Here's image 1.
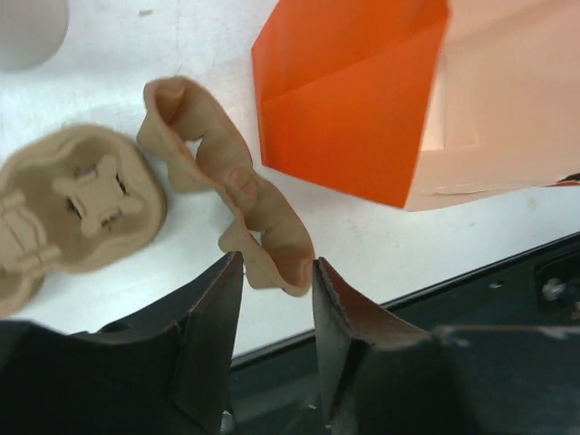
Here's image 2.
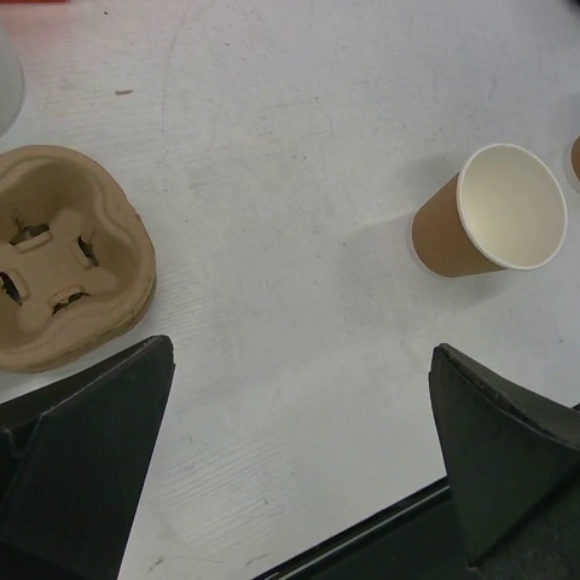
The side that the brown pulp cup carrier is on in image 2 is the left.
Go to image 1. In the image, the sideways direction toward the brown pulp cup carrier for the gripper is left.
